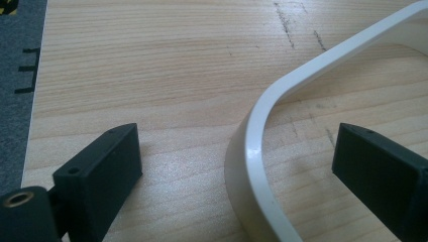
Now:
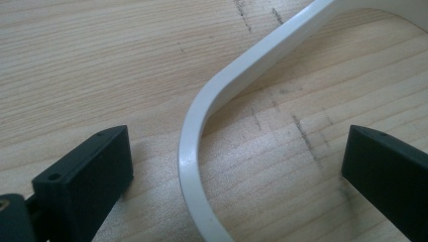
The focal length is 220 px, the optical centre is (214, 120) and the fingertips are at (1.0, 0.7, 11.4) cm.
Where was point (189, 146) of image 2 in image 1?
[256, 136]
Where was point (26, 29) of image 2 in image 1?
[90, 12]
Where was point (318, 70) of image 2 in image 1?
[352, 92]
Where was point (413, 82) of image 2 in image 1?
out of view
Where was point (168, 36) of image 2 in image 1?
[218, 39]
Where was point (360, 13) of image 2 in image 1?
[392, 48]
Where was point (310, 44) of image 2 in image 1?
[346, 68]
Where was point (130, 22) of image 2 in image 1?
[185, 21]
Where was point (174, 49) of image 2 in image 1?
[223, 52]
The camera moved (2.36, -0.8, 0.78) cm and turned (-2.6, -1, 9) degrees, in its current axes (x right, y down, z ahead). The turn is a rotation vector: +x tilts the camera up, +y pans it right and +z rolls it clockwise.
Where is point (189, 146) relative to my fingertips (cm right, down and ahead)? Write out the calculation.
Same point in image 1: (256, 136)
Lens distortion: small
Corrected for the turn = (256, 136) rotated by (2.6, 1, -9) degrees = (261, 119)
Parallax in x = 261 - 189 = 72 px
Pixels from centre = 261 - 214 = 47 px
Depth = (focal length × move right - pixels from centre × move ahead) / parallax = (220 × 2.36 - 47 × 0.78) / 72 = (519.2 - 36.66) / 72 = 482.54 / 72 = 6.7 cm
Right of the camera = (x - centre x) × depth / focal length = (189 - 214) × 6.7 / 220 = -0.8 cm
Down from the camera = (y - centre y) × depth / focal length = (146 - 120) × 6.7 / 220 = 0.8 cm
From the fingertips = (right, down, depth) - fingertips = (-0.8, 0.8, 6.7) - (1.0, 0.7, 11.4) = (-1.8, 0.1, -4.7) cm
Is that point where the fingertips would close? maybe
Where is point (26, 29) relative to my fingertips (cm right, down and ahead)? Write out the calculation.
Same point in image 1: (90, 12)
Lens distortion: small
Corrected for the turn = (90, 12) rotated by (2.6, 1, -9) degrees = (76, 21)
Parallax in x = 76 - 26 = 50 px
Pixels from centre = 76 - 214 = -138 px
Depth = (focal length × move right - pixels from centre × move ahead) / parallax = (220 × 2.36 - (-138) × 0.78) / 50 = (519.2 - (-107.64)) / 50 = 626.84 / 50 = 12.5 cm
Right of the camera = (x - centre x) × depth / focal length = (26 - 214) × 12.5 / 220 = -10.7 cm
Down from the camera = (y - centre y) × depth / focal length = (29 - 120) × 12.5 / 220 = -5.2 cm
From the fingertips = (right, down, depth) - fingertips = (-10.7, -5.2, 12.5) - (1.0, 0.7, 11.4) = (-11.7, -5.9, 1.1) cm
Is that point where the fingertips would close? no
